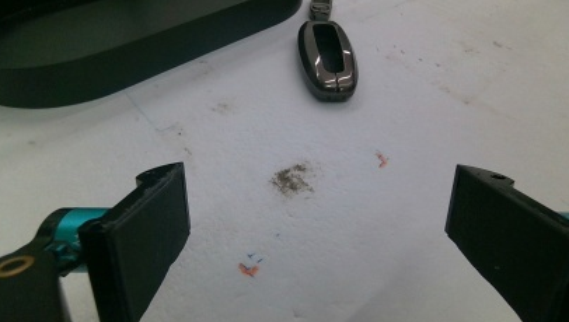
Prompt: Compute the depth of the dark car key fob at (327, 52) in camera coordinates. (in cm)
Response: around 22.4 centimeters

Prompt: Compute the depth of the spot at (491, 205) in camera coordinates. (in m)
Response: around 0.078 meters

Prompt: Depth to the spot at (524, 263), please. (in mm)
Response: around 67 millimeters

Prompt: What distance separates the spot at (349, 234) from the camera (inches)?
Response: around 6.0 inches

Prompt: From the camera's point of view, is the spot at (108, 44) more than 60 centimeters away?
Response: nope

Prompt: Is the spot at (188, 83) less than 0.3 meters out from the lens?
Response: yep

